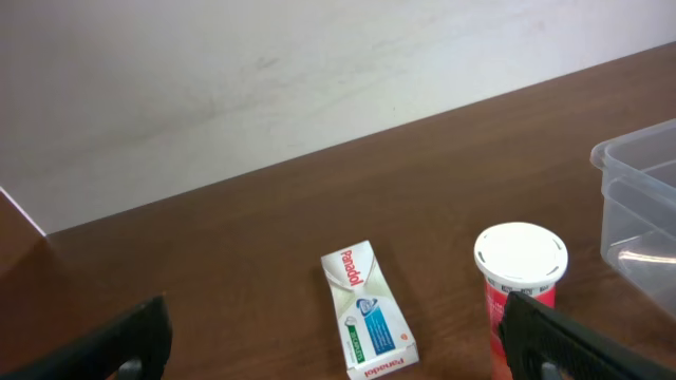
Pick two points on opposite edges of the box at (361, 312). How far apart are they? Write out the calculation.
Real size ≈ 4.9 cm
Endpoints: (337, 321), (395, 301)
Size in pixels = √((395 - 337)² + (321 - 301)²) = 61 px
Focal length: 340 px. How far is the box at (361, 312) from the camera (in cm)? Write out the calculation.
Depth = focal length × real size / size in pixels = 340 × 4.9 / 61 = 27.3 cm
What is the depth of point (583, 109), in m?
0.49
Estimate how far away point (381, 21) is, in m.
0.54
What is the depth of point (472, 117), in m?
0.56
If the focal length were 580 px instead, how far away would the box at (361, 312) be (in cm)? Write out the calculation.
Depth = focal length × real size / size in pixels = 580 × 4.9 / 61 = 46.6 cm
